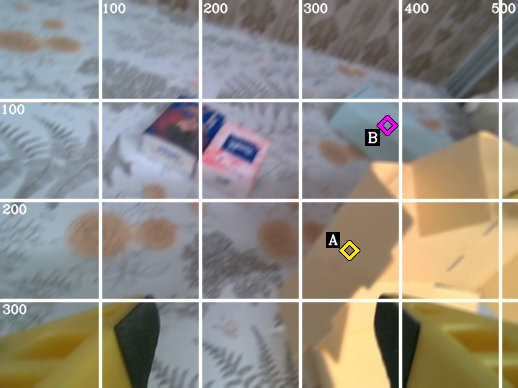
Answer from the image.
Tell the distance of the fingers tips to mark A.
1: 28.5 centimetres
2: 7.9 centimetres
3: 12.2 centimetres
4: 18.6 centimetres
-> 2
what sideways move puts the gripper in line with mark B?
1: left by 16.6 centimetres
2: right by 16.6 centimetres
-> 2
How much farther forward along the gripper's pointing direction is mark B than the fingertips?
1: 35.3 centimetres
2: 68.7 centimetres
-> 1
